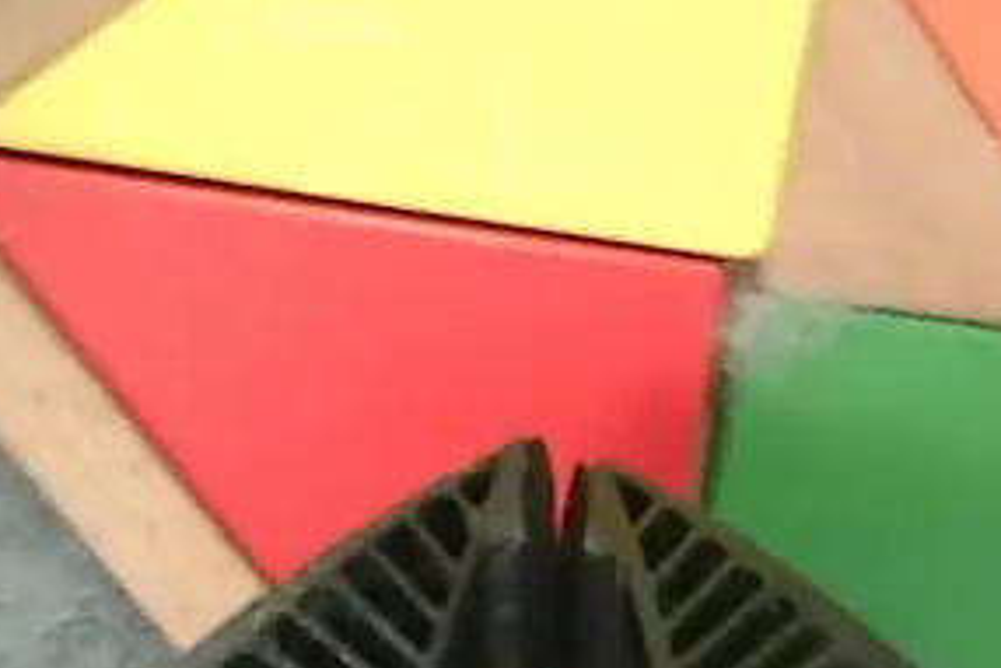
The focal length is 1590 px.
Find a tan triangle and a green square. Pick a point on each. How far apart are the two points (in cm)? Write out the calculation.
Tan triangle: pixel (904, 215), depth ≈ 15.2 cm
Green square: pixel (918, 459), depth ≈ 15.4 cm
Offset across the image ≈ 2.4 cm
Depth offset = 15.4 - 15.2 = 0.2 cm
Straight-line distance = √(offset across the image² + depth offset²) = √(2.4² + 0.2²) = 2.4 cm
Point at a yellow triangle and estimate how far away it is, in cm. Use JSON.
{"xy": [530, 5], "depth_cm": 14.7}
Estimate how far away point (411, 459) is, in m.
0.15
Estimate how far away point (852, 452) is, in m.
0.15
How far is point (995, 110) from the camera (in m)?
0.15
